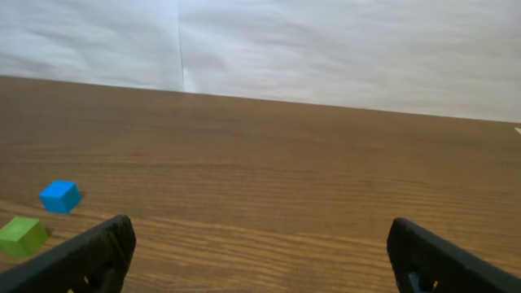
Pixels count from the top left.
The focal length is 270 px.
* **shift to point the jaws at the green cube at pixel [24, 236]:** left 23 centimeters, then down 12 centimeters
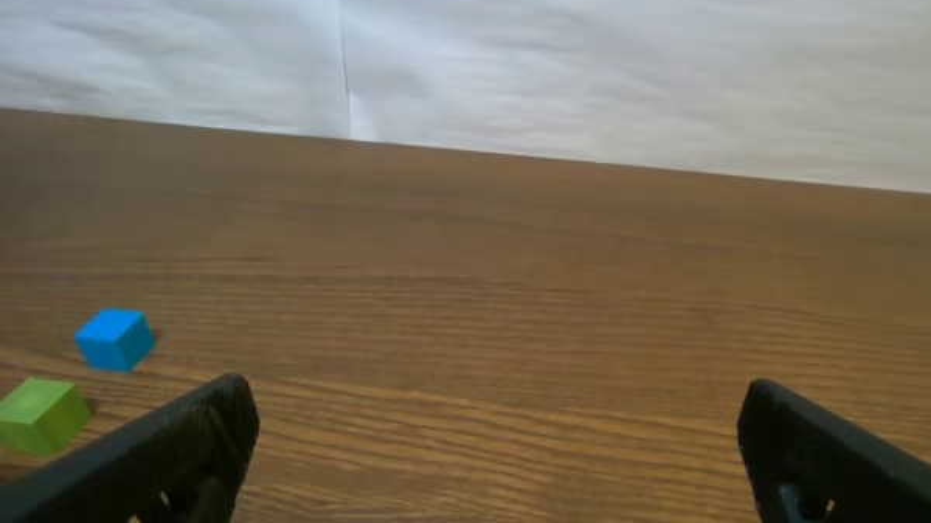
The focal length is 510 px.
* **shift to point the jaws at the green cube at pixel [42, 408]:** left 23 centimeters, then down 12 centimeters
